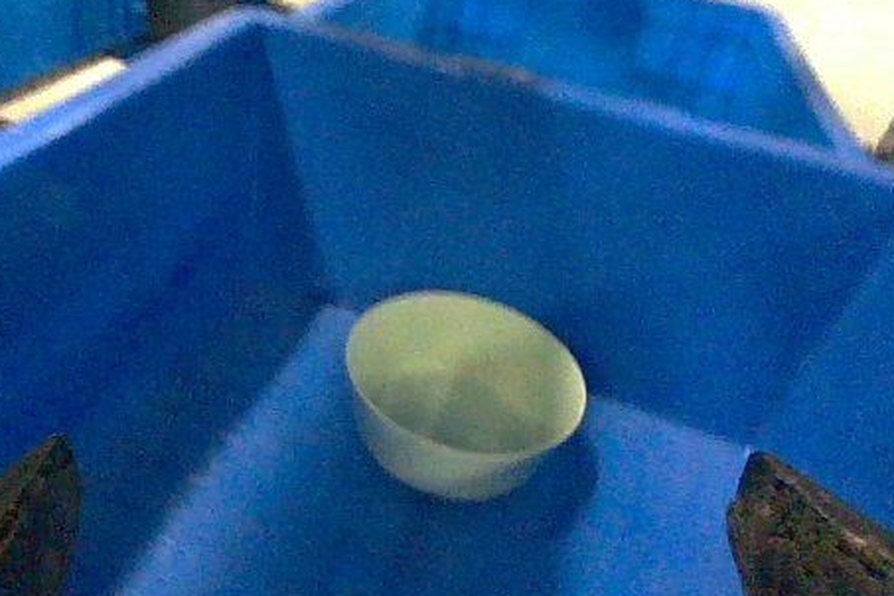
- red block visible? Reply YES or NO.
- NO
